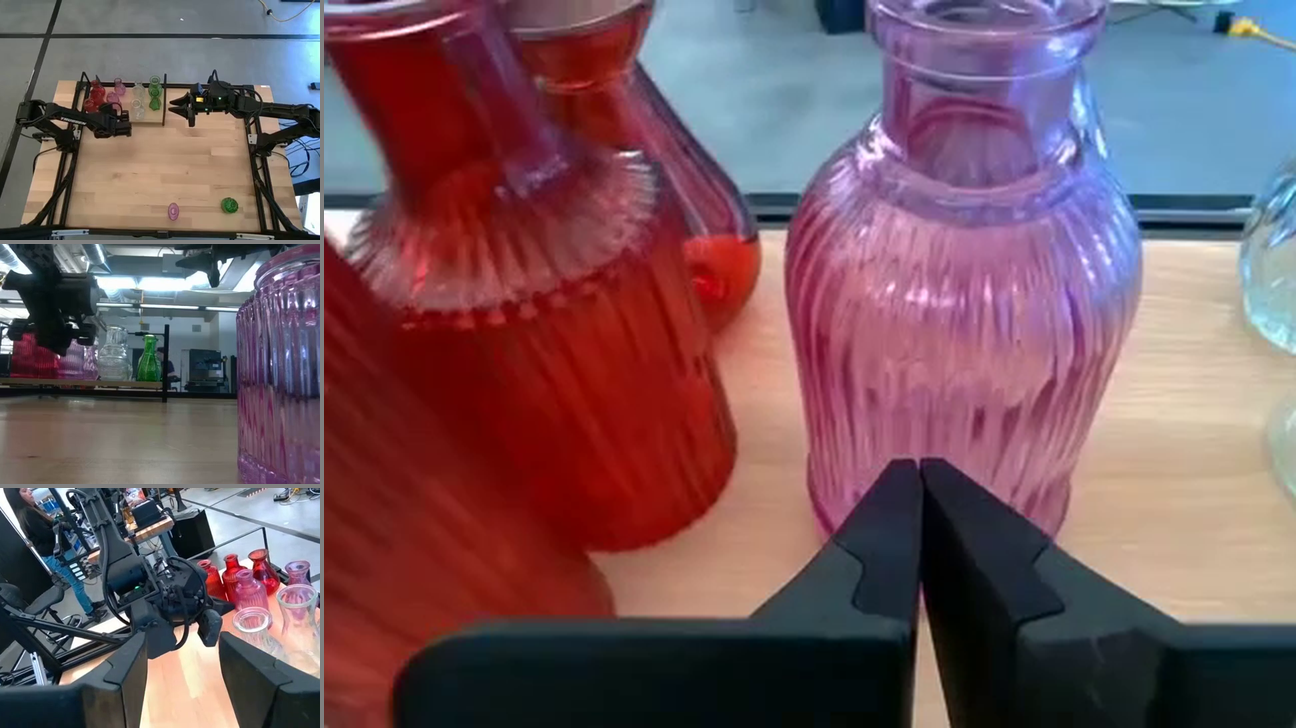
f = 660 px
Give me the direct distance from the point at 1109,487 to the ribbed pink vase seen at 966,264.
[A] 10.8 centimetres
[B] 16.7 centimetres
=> A
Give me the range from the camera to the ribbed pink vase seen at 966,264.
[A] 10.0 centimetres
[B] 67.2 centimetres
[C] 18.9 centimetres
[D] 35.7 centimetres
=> A
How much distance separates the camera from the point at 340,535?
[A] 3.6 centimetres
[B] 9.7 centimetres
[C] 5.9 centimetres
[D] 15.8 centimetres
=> B
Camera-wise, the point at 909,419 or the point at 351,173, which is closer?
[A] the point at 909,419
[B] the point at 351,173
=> A
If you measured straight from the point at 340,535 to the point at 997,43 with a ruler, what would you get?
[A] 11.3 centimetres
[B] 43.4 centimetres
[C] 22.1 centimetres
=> A
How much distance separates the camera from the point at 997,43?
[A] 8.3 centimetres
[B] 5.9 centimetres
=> A
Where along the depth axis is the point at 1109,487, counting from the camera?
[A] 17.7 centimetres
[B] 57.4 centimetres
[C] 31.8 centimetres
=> A
